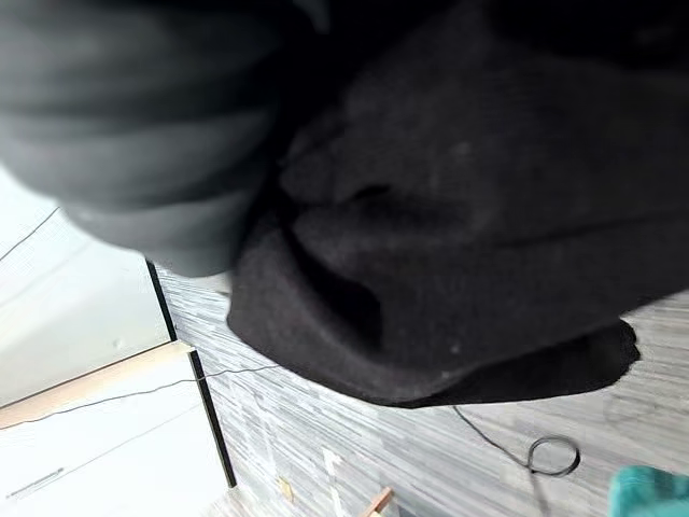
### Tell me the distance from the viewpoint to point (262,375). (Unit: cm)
about 148.0cm

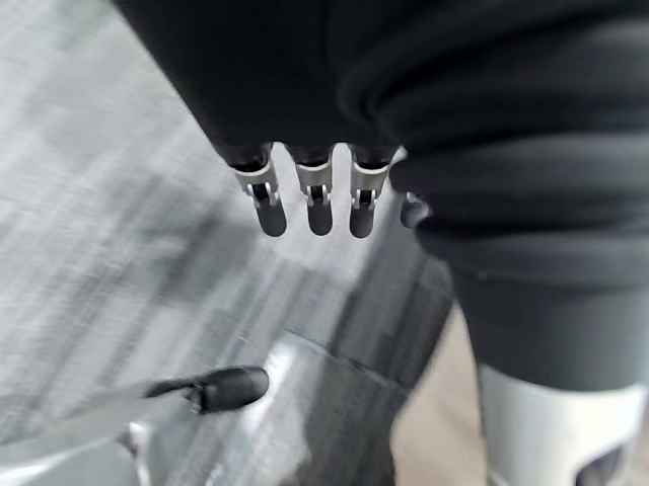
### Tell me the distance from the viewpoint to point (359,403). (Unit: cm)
about 59.9cm

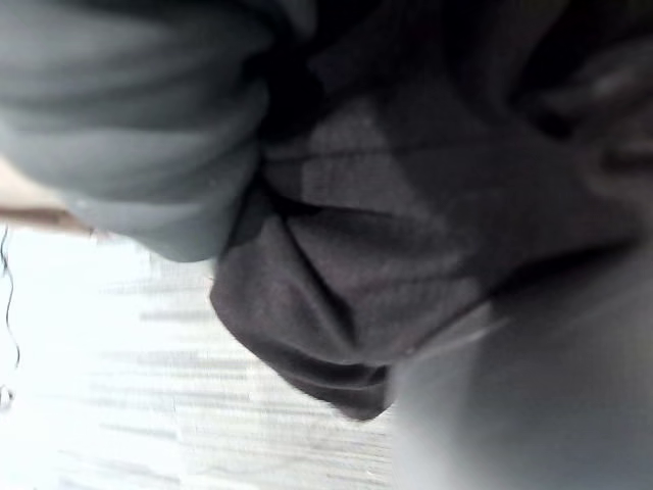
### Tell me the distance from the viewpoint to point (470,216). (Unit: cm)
about 7.3cm

